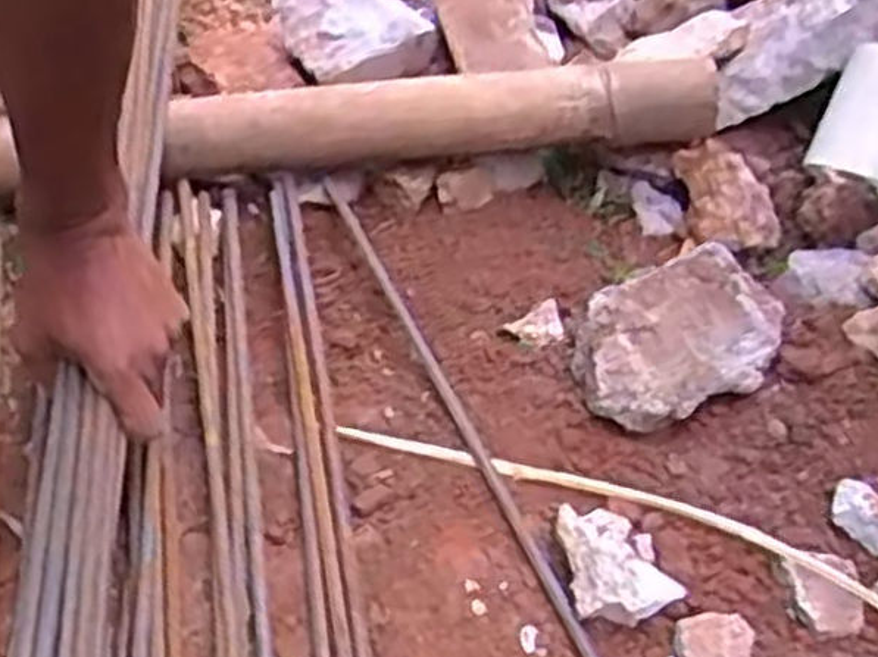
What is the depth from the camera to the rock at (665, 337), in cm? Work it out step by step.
Edges: (580, 392), (782, 304)
Actual span across the line of sight ≈ 12.2 cm
Apparent span = √((782 - 580)² + (392 - 304)²) = 220 px
Focal length ≈ 1140 px
Depth = focal length × actual span / apparent span = 1140 × 12.2 / 220 = 63.2 cm
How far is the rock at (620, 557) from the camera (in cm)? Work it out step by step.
Edges: (571, 590), (687, 590)
Actual span across the line of sight ≈ 5.8 cm
Apparent span = 687 - 571 = 116 px
Depth = focal length × actual span / apparent span = 1140 × 5.8 / 116 = 57.0 cm
